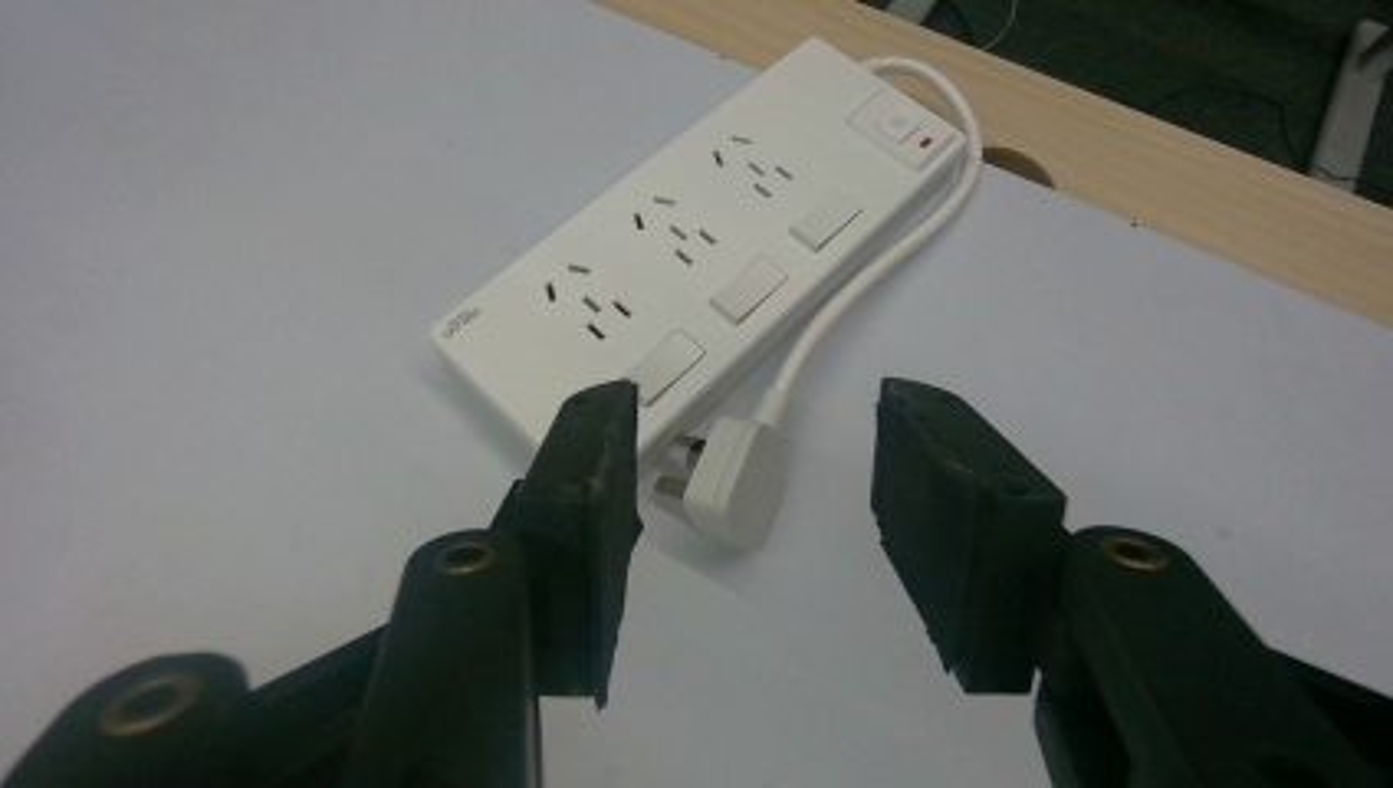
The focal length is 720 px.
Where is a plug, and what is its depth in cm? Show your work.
Pixel: (734, 487)
Edge pixels: (702, 530), (756, 421)
Apparent span = √((756 − 702)² + (530 − 421)²) = 122 px
Real span ≈ 3.8 cm
Depth = focal length × real span / apparent span = 720 × 3.8 / 122 = 22.4 cm
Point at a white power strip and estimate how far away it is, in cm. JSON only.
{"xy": [655, 297], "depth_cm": 25.5}
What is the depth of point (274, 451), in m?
0.254
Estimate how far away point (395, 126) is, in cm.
31.7
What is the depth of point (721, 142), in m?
0.283
